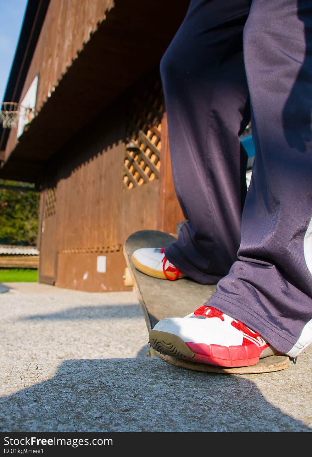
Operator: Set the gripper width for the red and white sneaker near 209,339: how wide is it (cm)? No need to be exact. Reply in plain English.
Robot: The estimated width of the red and white sneaker near 209,339 is 11 cm.
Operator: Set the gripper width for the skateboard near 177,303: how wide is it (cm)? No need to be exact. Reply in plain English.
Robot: The estimated width of the skateboard near 177,303 is 22 cm.
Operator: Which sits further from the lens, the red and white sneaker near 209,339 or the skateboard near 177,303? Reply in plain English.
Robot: Of the skateboard near 177,303 and the red and white sneaker near 209,339, the more distant from the viewpoint is the skateboard.
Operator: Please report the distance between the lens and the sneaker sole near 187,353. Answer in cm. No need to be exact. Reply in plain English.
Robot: From where the picture was taken, the sneaker sole near 187,353 is about 107 cm away.
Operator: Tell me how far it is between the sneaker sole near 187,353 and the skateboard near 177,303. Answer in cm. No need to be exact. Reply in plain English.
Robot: Between the sneaker sole near 187,353 and the skateboard near 177,303, the distance is 32 cm.
